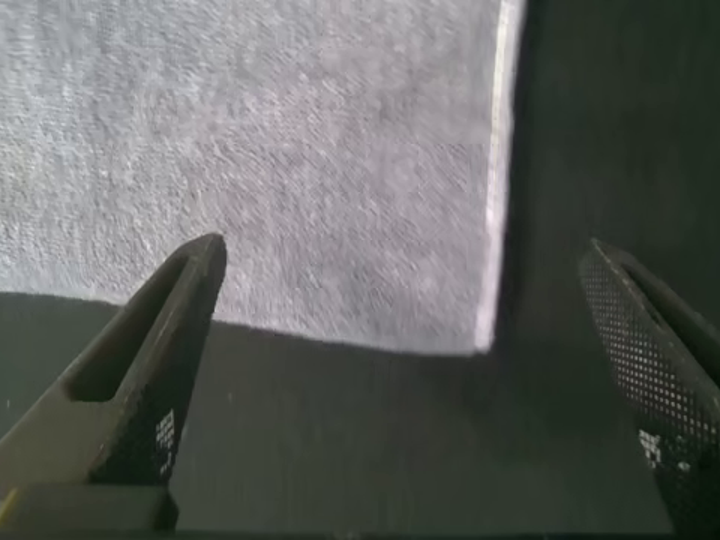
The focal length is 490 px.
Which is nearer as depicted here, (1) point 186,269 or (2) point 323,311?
(1) point 186,269

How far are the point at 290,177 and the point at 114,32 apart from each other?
0.083 meters

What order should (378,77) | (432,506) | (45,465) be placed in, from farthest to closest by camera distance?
(432,506) > (378,77) > (45,465)

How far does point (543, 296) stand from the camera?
7.37 inches

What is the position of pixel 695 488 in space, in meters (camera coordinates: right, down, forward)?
(0.056, 0.037, 0.080)

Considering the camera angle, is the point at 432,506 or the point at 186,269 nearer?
the point at 186,269

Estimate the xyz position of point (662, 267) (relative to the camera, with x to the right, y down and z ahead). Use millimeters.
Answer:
(111, -1, 177)

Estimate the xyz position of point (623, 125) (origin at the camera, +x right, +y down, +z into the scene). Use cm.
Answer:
(9.3, -5.1, 16.9)

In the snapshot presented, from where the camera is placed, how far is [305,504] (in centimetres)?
22.6

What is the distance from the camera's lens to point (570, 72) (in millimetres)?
168

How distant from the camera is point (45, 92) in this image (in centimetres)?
18.8

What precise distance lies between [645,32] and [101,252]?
0.217m

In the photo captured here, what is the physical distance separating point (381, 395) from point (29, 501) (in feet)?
0.513

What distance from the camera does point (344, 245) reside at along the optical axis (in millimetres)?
187

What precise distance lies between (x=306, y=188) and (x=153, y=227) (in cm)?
6.4

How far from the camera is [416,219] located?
0.594 feet

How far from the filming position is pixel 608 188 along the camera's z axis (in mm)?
175

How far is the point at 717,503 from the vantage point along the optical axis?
7.4 centimetres

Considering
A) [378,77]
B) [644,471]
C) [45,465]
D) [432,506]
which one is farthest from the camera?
[432,506]

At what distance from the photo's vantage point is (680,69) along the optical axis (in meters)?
0.162

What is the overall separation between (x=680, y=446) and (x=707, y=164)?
126 mm

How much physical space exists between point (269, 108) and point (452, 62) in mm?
67
